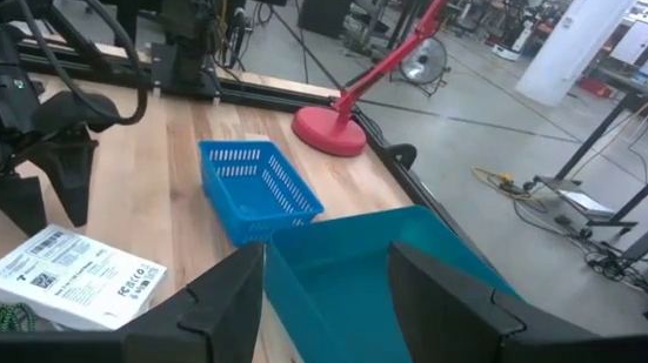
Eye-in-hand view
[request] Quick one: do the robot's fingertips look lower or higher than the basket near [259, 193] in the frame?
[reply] Lower.
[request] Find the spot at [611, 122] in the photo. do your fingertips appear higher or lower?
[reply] Lower.
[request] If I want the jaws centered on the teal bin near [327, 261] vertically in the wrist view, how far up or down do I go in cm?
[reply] Down 19.1 cm.
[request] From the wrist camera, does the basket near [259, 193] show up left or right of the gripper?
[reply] Left.
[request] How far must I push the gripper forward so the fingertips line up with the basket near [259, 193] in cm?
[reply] About 40.9 cm.
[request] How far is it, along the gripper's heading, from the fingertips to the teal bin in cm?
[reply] About 31.1 cm.
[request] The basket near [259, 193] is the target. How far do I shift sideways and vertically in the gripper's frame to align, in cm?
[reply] Left 5.6 cm, down 14.0 cm.
